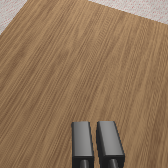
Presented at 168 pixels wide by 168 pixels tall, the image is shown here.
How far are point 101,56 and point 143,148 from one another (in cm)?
17.7

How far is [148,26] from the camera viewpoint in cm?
42.1

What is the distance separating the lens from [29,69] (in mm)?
341

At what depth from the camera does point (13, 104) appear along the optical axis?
0.31 metres

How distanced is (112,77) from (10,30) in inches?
8.75

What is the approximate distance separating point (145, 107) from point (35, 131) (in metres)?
0.18

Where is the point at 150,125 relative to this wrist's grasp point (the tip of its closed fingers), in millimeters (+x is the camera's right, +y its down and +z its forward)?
(102, 44, 220)

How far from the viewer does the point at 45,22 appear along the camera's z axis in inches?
15.71

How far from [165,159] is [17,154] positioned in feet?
0.71

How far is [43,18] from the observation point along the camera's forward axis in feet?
1.33

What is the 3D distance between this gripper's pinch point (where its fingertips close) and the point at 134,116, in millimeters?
240

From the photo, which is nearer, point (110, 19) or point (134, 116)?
point (134, 116)

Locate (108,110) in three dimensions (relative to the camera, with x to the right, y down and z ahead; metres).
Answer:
(0.040, 0.043, 0.318)

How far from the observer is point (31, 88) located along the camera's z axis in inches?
12.73

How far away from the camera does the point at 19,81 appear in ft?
1.07

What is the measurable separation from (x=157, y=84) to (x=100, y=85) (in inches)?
4.05

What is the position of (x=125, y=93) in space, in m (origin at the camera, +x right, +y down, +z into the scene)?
(0.072, 0.016, 0.337)

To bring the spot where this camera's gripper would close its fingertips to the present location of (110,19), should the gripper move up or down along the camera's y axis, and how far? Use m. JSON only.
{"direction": "up", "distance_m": 0.164}

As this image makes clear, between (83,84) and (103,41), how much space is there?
0.11 meters

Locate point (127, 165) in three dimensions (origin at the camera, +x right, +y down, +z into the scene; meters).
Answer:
(0.062, 0.117, 0.280)

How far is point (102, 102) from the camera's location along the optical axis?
0.32 meters

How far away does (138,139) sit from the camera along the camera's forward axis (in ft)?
0.98
